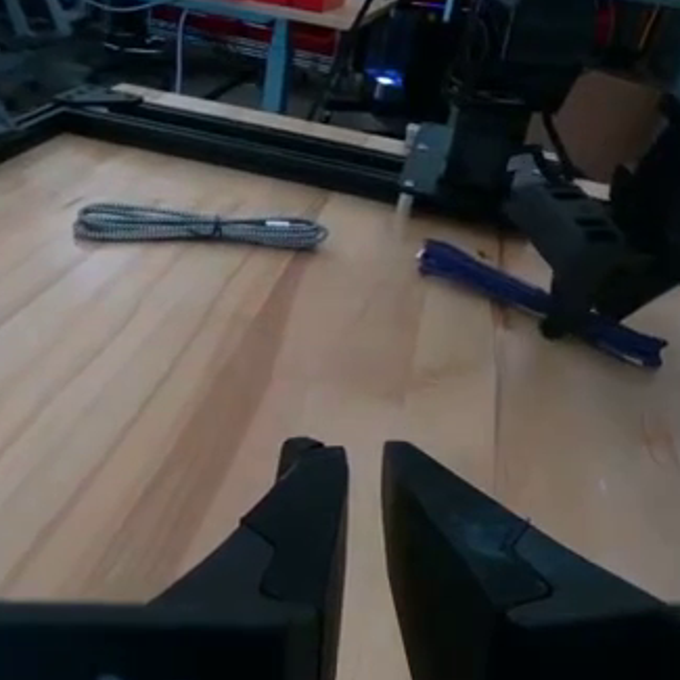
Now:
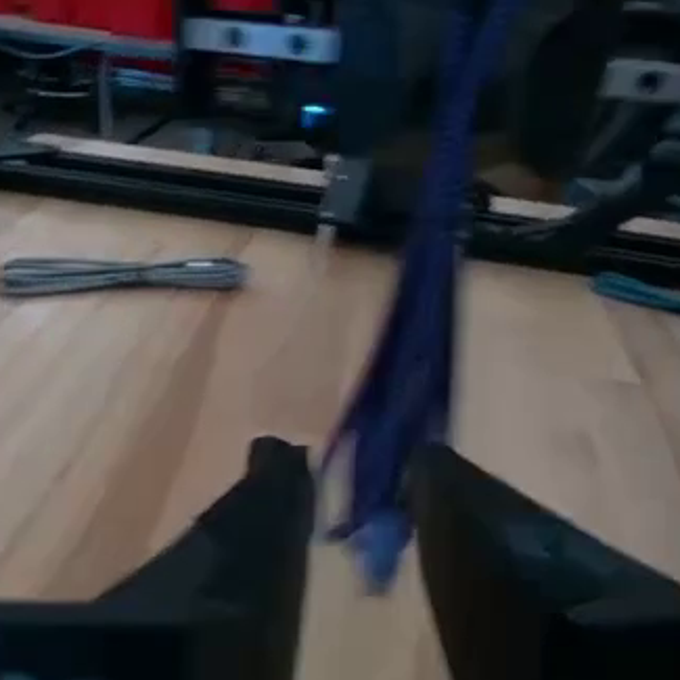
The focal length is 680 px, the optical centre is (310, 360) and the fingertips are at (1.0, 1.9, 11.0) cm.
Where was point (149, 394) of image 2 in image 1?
[223, 348]
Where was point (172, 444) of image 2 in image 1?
[244, 400]
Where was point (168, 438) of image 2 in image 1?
[241, 394]
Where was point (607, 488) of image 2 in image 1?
out of view
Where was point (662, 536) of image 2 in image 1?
out of view
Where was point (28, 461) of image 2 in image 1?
[102, 403]
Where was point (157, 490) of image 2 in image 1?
[228, 445]
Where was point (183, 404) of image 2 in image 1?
[256, 361]
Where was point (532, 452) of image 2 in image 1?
[602, 441]
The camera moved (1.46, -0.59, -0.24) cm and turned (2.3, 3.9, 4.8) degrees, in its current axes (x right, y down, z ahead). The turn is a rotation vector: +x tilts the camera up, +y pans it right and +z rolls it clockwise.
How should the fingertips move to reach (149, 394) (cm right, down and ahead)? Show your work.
In image 1: (223, 348)
Lens distortion: small
Without the rotation = (223, 348) rotated by (-2.3, -3.9, -4.8) degrees = (176, 385)
Shift in x = 176 − 149 = 27 px
Pixels from centre = 176 − 310 = -134 px
Depth = (focal length × move right − pixels from centre × move ahead) / shift = (680 × 1.46 − (-134) × (-0.24)) / 27 = (992.8 − 32.16) / 27 = 960.64 / 27 = 35.6 cm
Right of the camera = (x − centre x) × depth / focal length = (149 − 310) × 35.6 / 680 = -8.4 cm
Down from the camera = (y − centre y) × depth / focal length = (394 − 360) × 35.6 / 680 = 1.8 cm
From the fingertips = (right, down, depth) − fingertips = (-8.4, 1.8, 35.6) − (1.0, 1.9, 11.0) = (-9.4, -0.1, 24.6) cm
Between the fingers? no
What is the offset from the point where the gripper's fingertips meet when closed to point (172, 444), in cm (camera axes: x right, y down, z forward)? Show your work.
In image 1: (244, 400)
Lens distortion: small
Without the rotation = (244, 400) rotated by (-2.3, -3.9, -4.8) degrees = (201, 435)
Shift in x = 201 − 172 = 29 px
Pixels from centre = 201 − 310 = -109 px
Depth = (focal length × move right − pixels from centre × move ahead) / shift = (680 × 1.46 − (-109) × (-0.24)) / 29 = (992.8 − 26.16) / 29 = 966.64 / 29 = 33.3 cm
Right of the camera = (x − centre x) × depth / focal length = (172 − 310) × 33.3 / 680 = -6.8 cm
Down from the camera = (y − centre y) × depth / focal length = (444 − 360) × 33.3 / 680 = 4.1 cm
From the fingertips = (right, down, depth) − fingertips = (-6.8, 4.1, 33.3) − (1.0, 1.9, 11.0) = (-7.8, 2.2, 22.3) cm
Between the fingers? no
